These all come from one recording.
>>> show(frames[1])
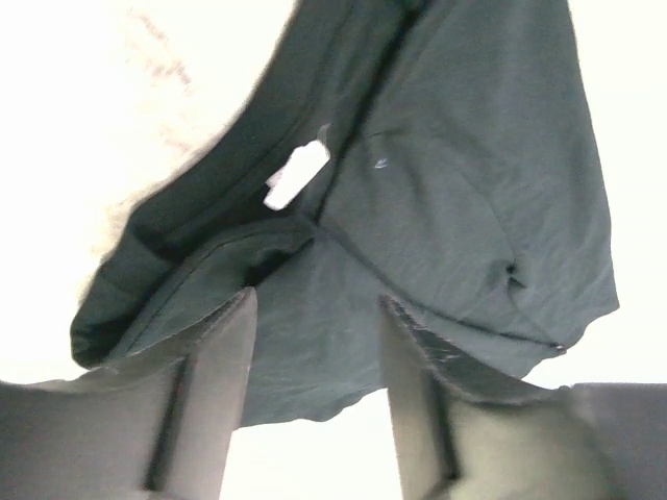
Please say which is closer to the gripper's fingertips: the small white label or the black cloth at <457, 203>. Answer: small white label
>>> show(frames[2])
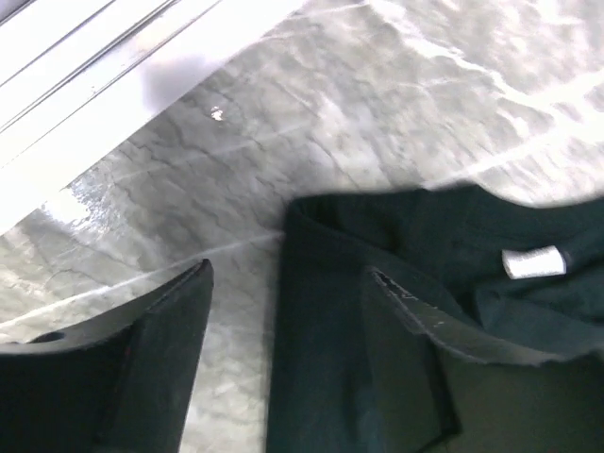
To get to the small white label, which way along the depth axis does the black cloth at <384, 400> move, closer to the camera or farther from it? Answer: farther
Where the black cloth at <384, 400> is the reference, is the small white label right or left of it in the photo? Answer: right
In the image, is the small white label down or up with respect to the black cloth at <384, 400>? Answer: up
